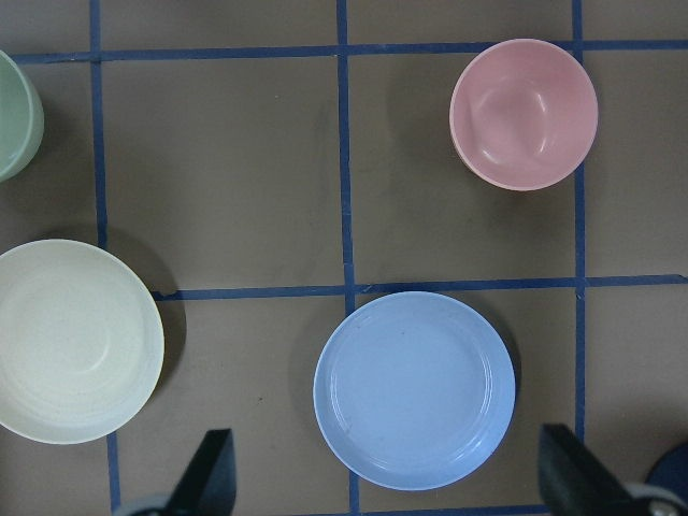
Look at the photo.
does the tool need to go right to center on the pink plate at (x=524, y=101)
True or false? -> true
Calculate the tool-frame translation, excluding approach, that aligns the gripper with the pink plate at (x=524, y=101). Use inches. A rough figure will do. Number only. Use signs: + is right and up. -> 6, 7
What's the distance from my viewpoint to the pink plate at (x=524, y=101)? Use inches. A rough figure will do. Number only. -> 20
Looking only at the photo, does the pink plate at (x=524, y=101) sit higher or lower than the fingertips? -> higher
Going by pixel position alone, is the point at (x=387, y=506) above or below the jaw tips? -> below
